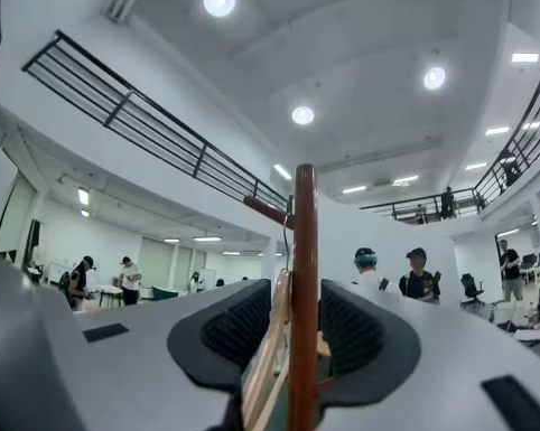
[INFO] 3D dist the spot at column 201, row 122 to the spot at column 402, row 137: 6.18 metres
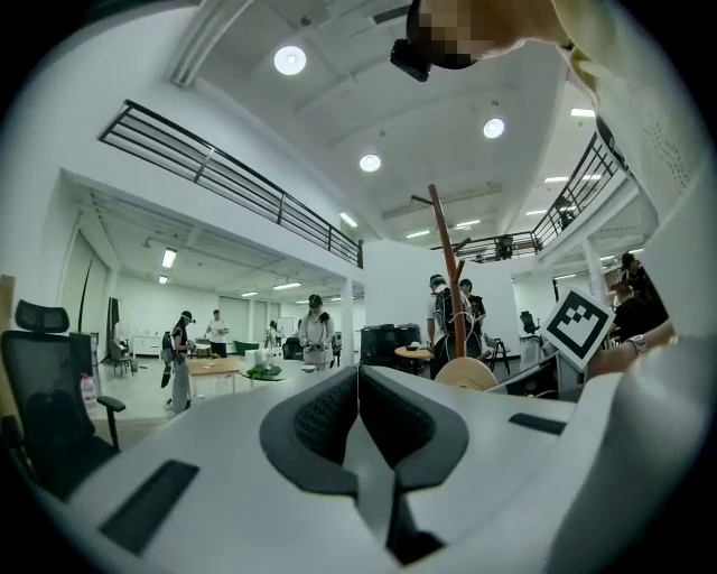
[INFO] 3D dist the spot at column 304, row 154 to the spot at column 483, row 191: 5.98 metres
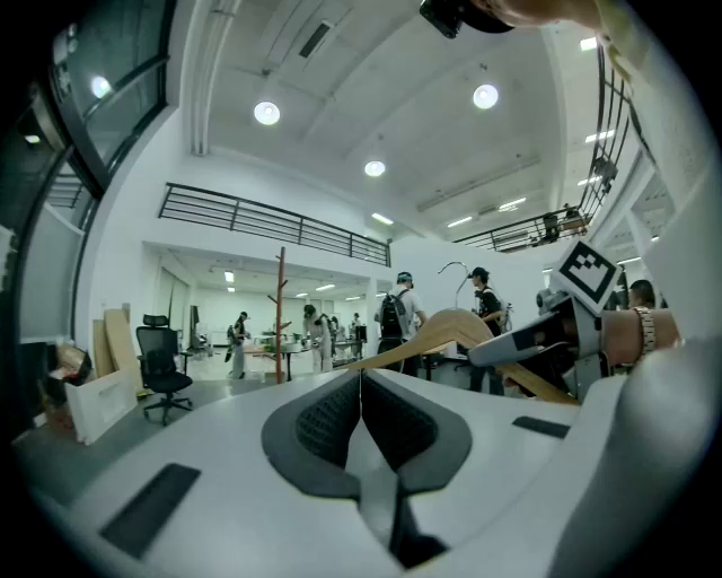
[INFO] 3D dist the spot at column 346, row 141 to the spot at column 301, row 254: 3.52 metres
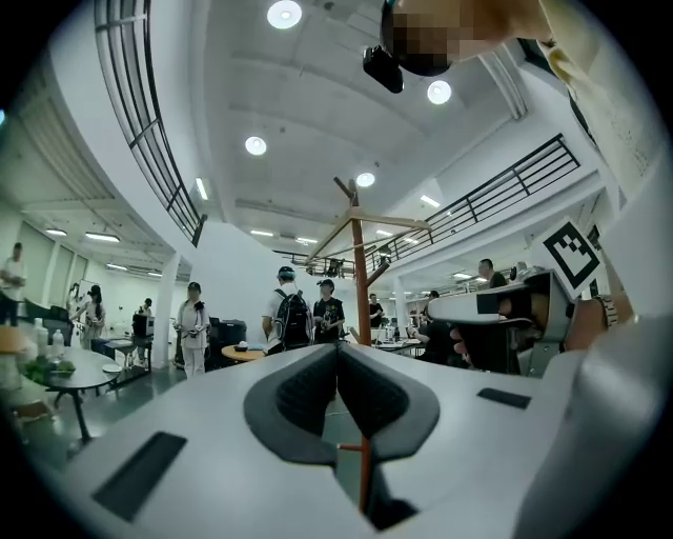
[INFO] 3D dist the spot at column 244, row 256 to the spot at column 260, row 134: 3.63 metres
